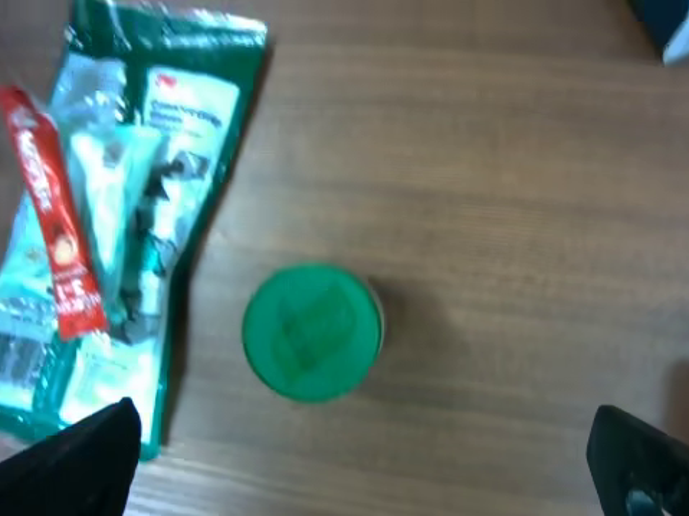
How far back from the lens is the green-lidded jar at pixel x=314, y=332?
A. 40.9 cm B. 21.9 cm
B
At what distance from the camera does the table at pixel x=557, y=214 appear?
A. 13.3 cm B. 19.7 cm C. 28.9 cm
C
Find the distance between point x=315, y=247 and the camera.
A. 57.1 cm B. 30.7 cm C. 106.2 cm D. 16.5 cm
B
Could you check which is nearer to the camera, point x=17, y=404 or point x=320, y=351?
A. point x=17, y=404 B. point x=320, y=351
B
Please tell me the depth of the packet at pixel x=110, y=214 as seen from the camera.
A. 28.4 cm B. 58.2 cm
A
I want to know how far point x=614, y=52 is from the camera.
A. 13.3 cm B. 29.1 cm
B
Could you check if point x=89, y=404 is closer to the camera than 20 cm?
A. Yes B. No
B
